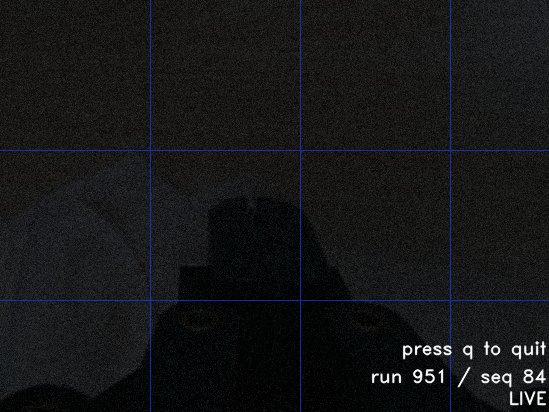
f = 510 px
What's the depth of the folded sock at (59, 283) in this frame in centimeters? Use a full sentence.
From the look of it, the folded sock at (59, 283) is 11.1 centimeters from the camera.
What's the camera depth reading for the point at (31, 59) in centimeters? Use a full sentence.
The depth of the point at (31, 59) is 19.6 centimeters.
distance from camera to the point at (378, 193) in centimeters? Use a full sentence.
The depth of the point at (378, 193) is 13.6 centimeters.
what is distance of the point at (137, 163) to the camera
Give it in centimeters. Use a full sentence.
From where the picture was taken, the point at (137, 163) is about 15.5 centimeters away.
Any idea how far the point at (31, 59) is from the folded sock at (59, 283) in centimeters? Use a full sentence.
Measured point to point, the point at (31, 59) and the folded sock at (59, 283) are 12.6 centimeters apart.
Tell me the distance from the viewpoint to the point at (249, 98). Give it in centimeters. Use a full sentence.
In camera coordinates, the point at (249, 98) has a depth of 16.2 centimeters.
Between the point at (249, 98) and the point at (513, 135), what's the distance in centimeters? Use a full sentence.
Taking depth into account, the point at (249, 98) and the point at (513, 135) are 7.5 centimeters apart.
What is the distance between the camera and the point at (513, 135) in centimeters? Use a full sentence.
In this image, the depth of the point at (513, 135) is roughly 13.8 centimeters.
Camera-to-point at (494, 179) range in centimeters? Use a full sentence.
The distance between the camera and the point at (494, 179) comes out to 13.2 centimeters.
